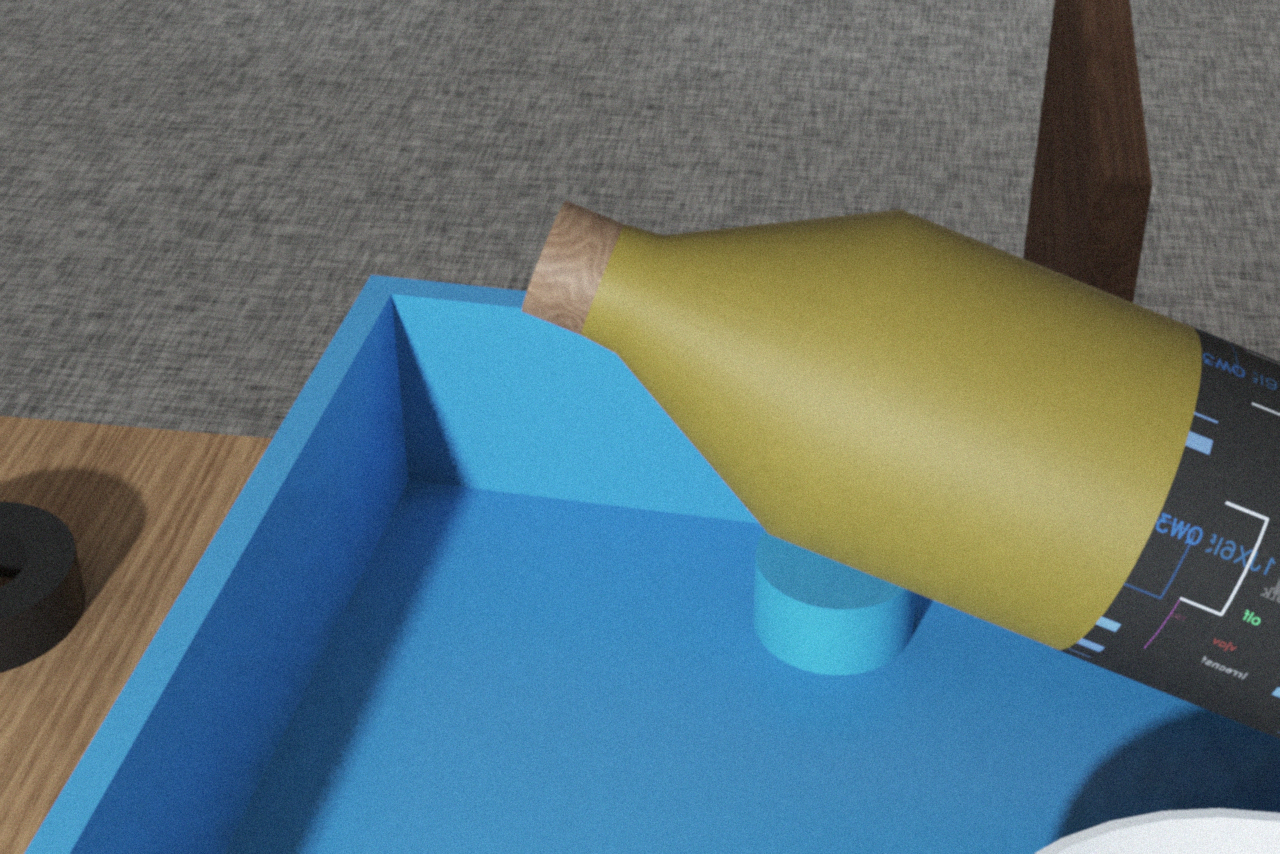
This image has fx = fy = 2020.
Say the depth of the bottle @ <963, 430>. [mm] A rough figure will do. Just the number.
463
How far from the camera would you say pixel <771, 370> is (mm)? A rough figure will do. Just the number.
472
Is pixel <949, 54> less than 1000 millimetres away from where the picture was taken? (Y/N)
N
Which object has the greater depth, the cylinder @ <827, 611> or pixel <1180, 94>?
pixel <1180, 94>
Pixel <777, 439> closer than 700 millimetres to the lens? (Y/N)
Y
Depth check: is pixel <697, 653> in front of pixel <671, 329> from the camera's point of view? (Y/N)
N
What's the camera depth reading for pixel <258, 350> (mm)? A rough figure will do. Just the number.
2415
